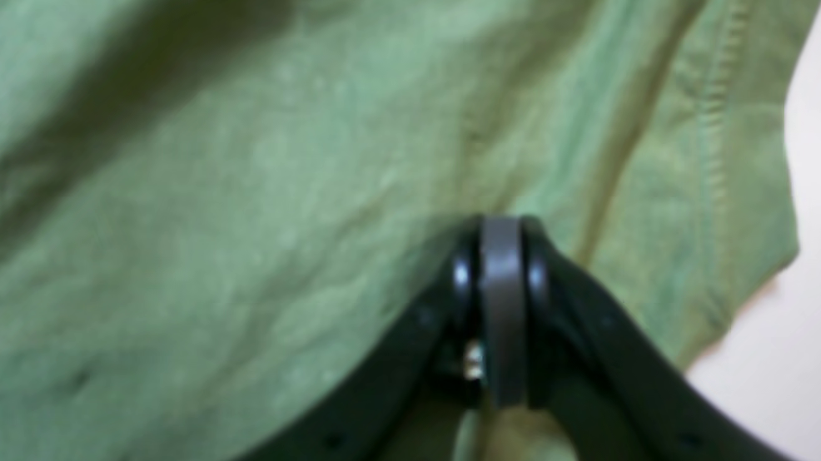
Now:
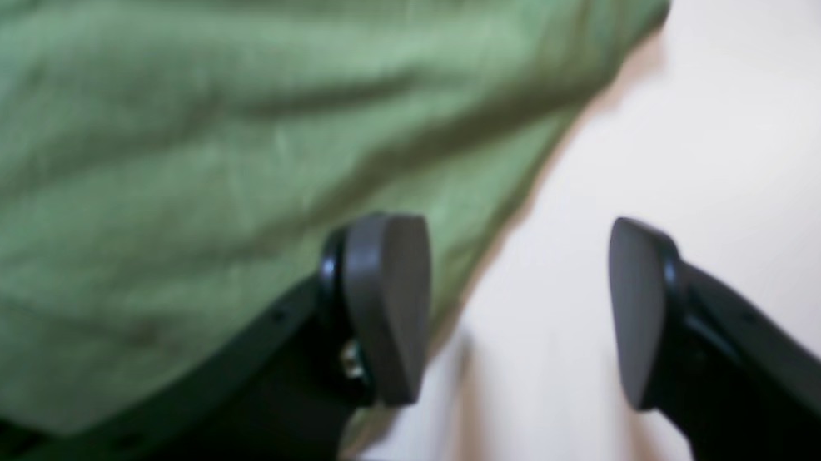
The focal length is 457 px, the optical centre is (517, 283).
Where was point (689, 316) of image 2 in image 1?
on the gripper
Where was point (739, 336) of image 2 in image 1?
on the gripper
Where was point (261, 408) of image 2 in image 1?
on the gripper
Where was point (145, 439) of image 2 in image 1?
on the gripper
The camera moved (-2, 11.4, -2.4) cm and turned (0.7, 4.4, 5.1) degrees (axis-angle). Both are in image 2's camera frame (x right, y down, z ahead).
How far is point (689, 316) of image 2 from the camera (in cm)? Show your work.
Same point in image 1: it moves with the camera, so can't triangulate
Estimated depth ≈ 8.0 cm
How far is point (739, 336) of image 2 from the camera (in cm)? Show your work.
Same point in image 1: it moves with the camera, so can't triangulate
Estimated depth ≈ 7.1 cm
